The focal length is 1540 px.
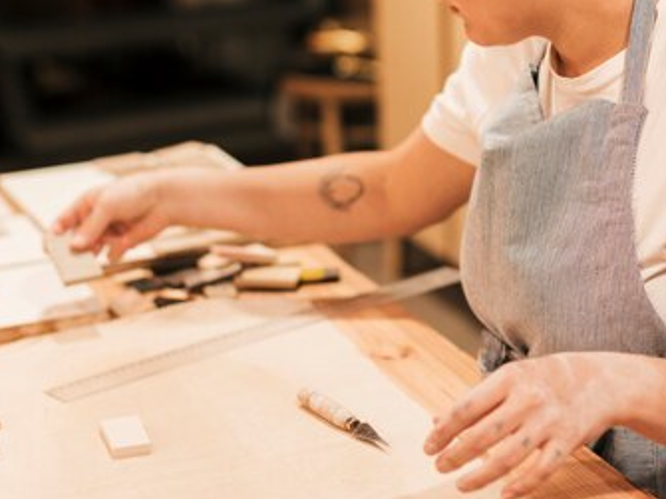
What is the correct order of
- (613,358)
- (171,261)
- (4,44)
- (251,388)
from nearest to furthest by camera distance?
(613,358)
(251,388)
(171,261)
(4,44)

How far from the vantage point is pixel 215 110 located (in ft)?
19.4

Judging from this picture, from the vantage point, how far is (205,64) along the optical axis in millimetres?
6624

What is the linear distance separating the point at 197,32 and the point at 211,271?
12.8ft

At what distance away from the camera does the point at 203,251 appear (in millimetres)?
2121

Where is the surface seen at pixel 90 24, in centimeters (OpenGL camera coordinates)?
(-91, 85, -580)

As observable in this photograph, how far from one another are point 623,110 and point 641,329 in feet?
0.74

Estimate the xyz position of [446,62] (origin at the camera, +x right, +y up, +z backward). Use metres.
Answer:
(0.31, 0.52, -4.26)

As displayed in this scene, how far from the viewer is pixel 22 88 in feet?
18.7

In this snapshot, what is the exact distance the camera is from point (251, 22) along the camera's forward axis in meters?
5.91

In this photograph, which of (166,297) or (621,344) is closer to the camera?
(621,344)

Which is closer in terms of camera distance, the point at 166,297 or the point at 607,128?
the point at 607,128

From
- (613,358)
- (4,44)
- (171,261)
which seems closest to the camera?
(613,358)

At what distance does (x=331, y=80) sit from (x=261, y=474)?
11.8 feet

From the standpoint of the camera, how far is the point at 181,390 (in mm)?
1729

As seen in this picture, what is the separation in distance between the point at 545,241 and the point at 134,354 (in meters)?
0.53

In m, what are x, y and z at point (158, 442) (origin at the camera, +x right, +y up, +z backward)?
(-0.18, -0.20, -1.61)

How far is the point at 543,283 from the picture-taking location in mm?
1615

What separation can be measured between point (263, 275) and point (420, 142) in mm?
276

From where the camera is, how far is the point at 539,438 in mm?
1329

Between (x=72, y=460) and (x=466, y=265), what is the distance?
1.60 ft

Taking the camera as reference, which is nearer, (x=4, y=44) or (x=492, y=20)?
(x=492, y=20)

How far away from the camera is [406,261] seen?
4849mm
